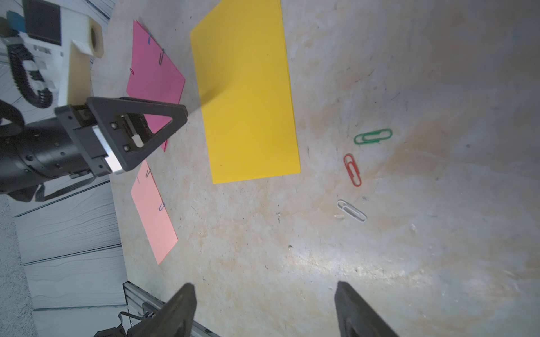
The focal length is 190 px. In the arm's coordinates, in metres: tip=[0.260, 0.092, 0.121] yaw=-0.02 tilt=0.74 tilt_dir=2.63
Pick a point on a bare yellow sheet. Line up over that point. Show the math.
Bare yellow sheet: pixel (248, 96)
Going straight down, the gripper lands at: (340, 223)
Gap right in the image ~ -0.113 m
Gap up in the image ~ 0.123 m
Image right, in the arm's axes = (cos(yaw), sin(yaw)) = (cos(-0.02), sin(-0.02)) = (1.000, -0.020)
Image up, in the arm's axes = (-sin(yaw), cos(yaw)) = (0.020, 1.000)
Move = gap right * image right + gap up * image up = -0.113 * (1.000, -0.020) + 0.123 * (0.020, 1.000) = (-0.111, 0.125) m
Goal = tip + move = (0.260, 0.092) + (-0.111, 0.125) = (0.149, 0.217) m
Length of the move = sqrt((-0.111)**2 + 0.125**2) = 0.167 m
Lined up before moving (within 0.02 m)? 0.167 >= 0.02, so no
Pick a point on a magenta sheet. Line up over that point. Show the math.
Magenta sheet: pixel (154, 75)
Going straight down, the gripper lands at: (340, 223)
Gap right in the image ~ -0.357 m
Gap up in the image ~ 0.194 m
Image right, in the arm's axes = (cos(yaw), sin(yaw)) = (cos(-0.02), sin(-0.02)) = (1.000, -0.020)
Image up, in the arm's axes = (-sin(yaw), cos(yaw)) = (0.020, 1.000)
Move = gap right * image right + gap up * image up = -0.357 * (1.000, -0.020) + 0.194 * (0.020, 1.000) = (-0.353, 0.201) m
Goal = tip + move = (0.260, 0.092) + (-0.353, 0.201) = (-0.093, 0.293) m
Length of the move = sqrt((-0.353)**2 + 0.201**2) = 0.406 m
Lined up before moving (within 0.02 m)? 0.406 >= 0.02, so no
